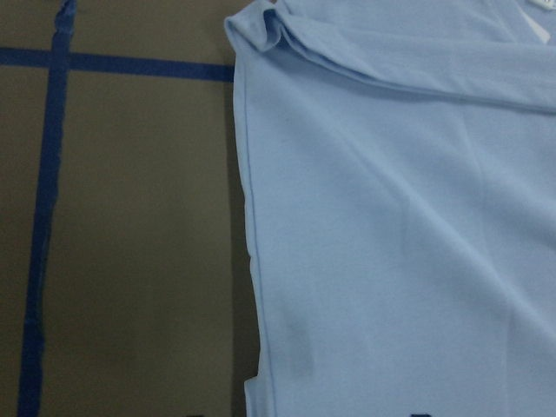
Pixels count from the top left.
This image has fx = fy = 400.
(1) the depth at pixel column 504, row 326, in mm?
Solution: 230mm.
(2) Pixel column 426, row 212 and pixel column 97, row 83: distance, in mm?
Solution: 195mm.
(3) Distance of pixel column 8, row 151 relative to pixel column 12, row 403, in mm?
Solution: 121mm.
(4) I'd like the distance from the camera to pixel column 115, row 63. (in mm)
Solution: 219mm.
(5) What's the depth of pixel column 302, row 274 in this frame, in mm?
Solution: 214mm.
(6) Give the depth of pixel column 426, row 212 relative to the camera. (in mm)
Solution: 233mm.
